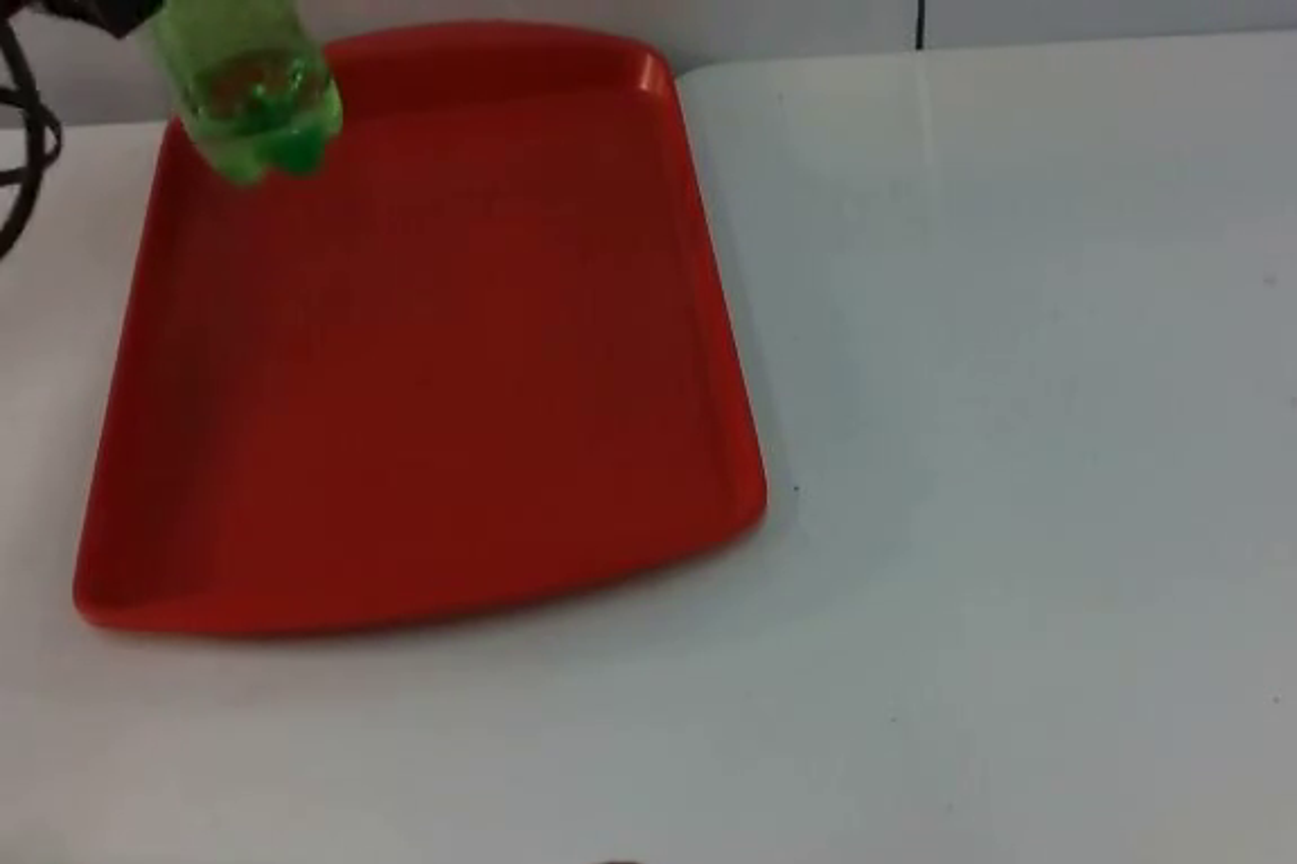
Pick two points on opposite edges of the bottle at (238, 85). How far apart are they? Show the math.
Actual span ≈ 5.5 cm
Opposite edges: (180, 107), (322, 56)
Apparent span = √((322 − 180)² + (107 − 56)²) = 151 px
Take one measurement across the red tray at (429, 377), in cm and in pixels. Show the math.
Actual span ≈ 25.5 cm
Opposite edges: (117, 375), (715, 272)
Apparent span = √((715 − 117)² + (375 − 272)²) = 607 px
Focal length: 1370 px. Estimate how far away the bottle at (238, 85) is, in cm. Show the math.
Depth = focal length × actual span ÷ apparent span = 1370 × 5.5 ÷ 151 = 49.9 cm
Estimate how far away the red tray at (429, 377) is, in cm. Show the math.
Depth = focal length × actual span ÷ apparent span = 1370 × 25.5 ÷ 607 = 57.6 cm
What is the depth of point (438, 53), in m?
0.692
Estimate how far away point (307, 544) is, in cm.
52.4
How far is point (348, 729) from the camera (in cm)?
47.0
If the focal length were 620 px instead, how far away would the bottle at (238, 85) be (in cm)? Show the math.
Depth = focal length × actual span ÷ apparent span = 620 × 5.5 ÷ 151 = 22.6 cm
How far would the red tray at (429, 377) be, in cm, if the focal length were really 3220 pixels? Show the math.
Depth = focal length × actual span ÷ apparent span = 3220 × 25.5 ÷ 607 = 135.3 cm
